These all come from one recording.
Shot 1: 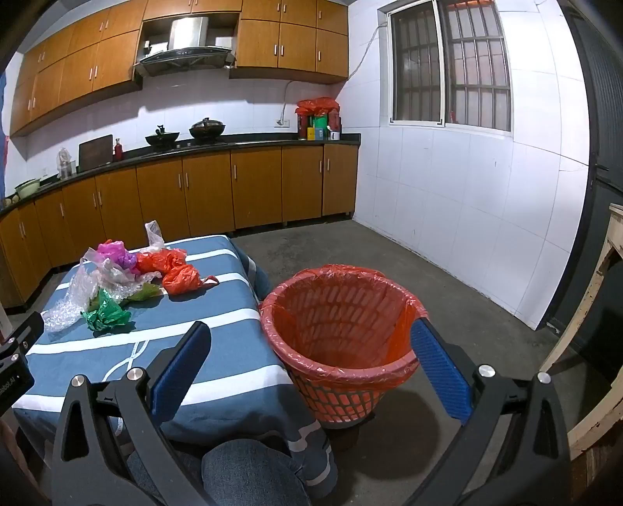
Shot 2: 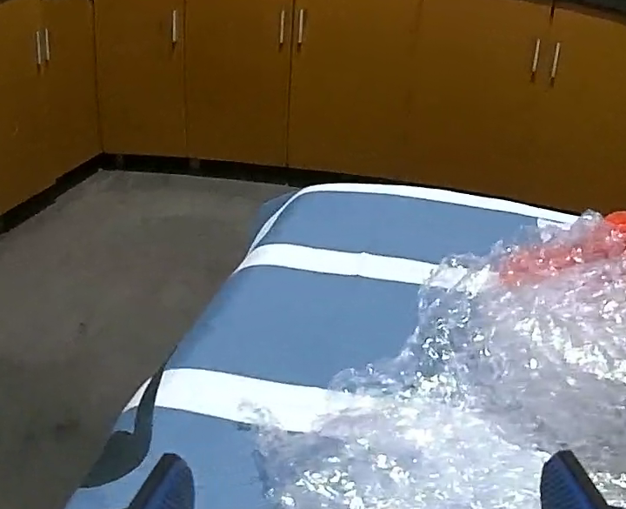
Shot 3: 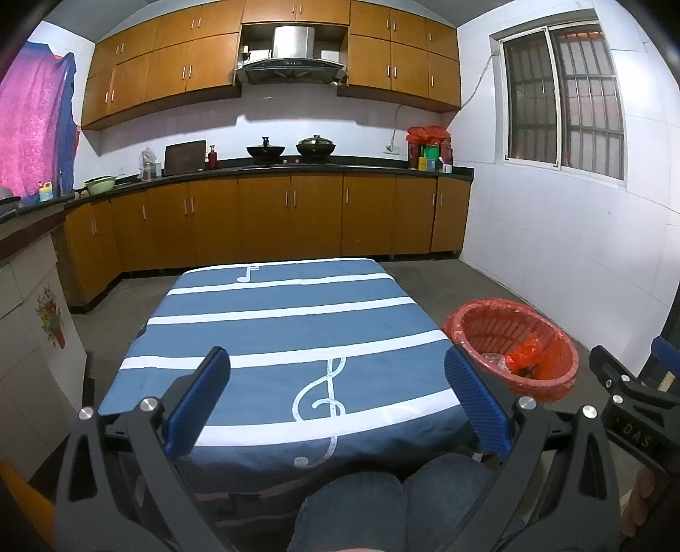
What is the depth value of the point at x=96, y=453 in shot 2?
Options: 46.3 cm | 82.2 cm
82.2 cm
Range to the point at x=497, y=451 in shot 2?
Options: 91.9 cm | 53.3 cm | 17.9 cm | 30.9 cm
17.9 cm
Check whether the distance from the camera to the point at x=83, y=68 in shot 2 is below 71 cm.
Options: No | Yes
No
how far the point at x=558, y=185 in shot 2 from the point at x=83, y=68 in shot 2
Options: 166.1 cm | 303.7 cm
166.1 cm
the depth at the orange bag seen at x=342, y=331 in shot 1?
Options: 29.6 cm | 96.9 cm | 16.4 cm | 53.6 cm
53.6 cm
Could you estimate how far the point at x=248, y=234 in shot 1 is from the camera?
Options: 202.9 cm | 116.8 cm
202.9 cm
